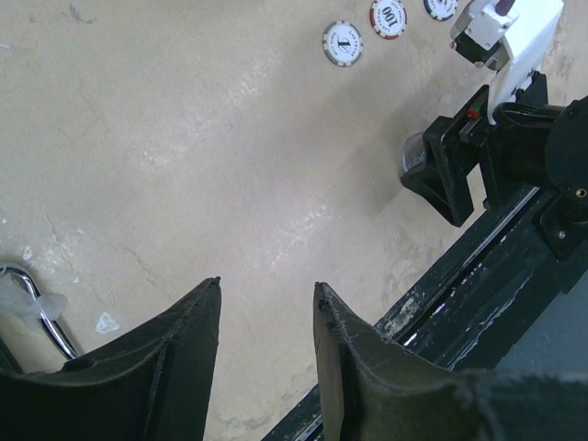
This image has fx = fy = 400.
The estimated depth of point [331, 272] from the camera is 37.7 centimeters.
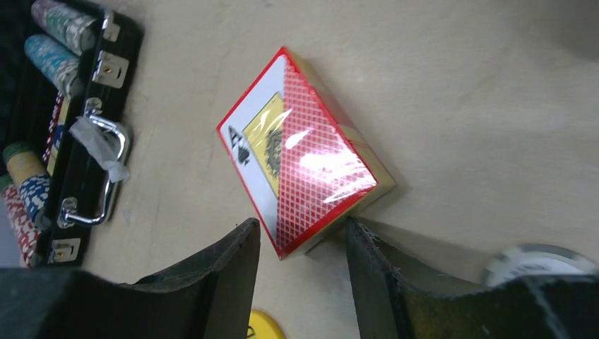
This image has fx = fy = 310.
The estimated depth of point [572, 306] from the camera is 3.1 centimeters.
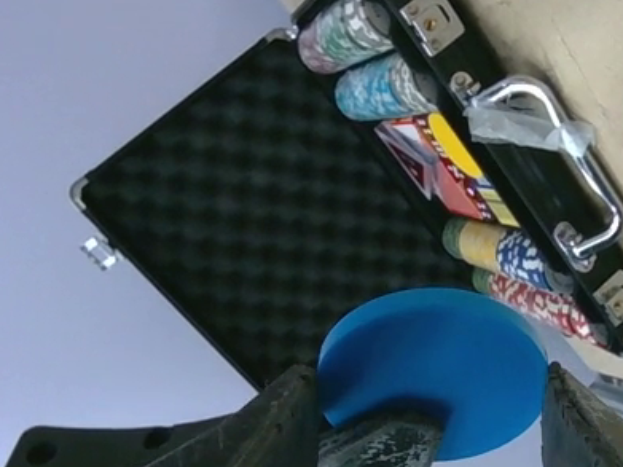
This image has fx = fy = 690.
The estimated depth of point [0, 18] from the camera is 73.8 centimeters.
